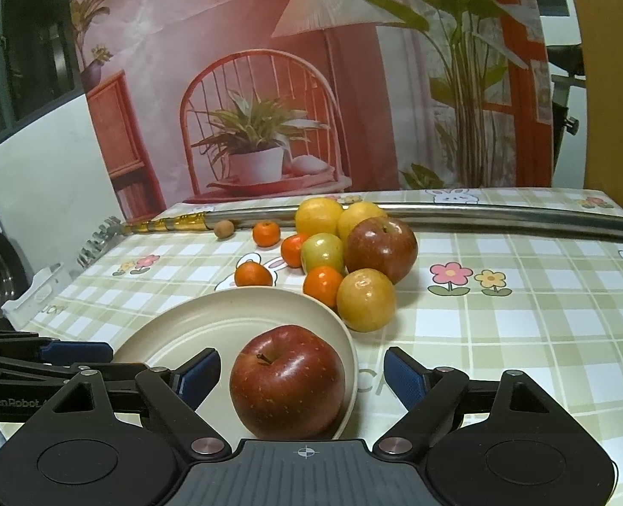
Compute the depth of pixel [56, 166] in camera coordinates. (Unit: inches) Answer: 41.1 in
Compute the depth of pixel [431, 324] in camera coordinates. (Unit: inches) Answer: 9.4 in
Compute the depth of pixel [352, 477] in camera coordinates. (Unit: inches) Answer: 1.8 in
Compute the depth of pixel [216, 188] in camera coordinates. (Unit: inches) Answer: 32.7 in
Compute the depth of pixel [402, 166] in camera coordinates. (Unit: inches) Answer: 27.6 in
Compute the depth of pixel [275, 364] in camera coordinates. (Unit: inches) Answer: 5.3 in
